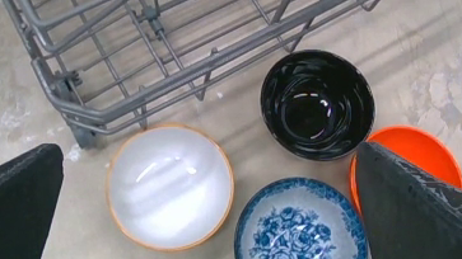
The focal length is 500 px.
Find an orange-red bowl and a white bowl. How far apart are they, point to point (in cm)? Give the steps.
Orange-red bowl: pixel (414, 145), depth ≈ 49.4 cm
White bowl: pixel (171, 180), depth ≈ 47.8 cm
Offset across the image ≈ 24.3 cm
Depth offset = 49.4 − 47.8 = 1.6 cm
Total distance = √(offset across the image² + depth offset²) = √(24.3² + 1.6²) = 24.4 cm
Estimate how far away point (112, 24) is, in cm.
54.4
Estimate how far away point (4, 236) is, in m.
0.11
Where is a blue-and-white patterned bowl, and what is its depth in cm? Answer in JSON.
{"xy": [301, 244], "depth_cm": 47.6}
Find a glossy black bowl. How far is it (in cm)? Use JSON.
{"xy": [318, 107], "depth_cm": 52.3}
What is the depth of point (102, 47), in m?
0.53
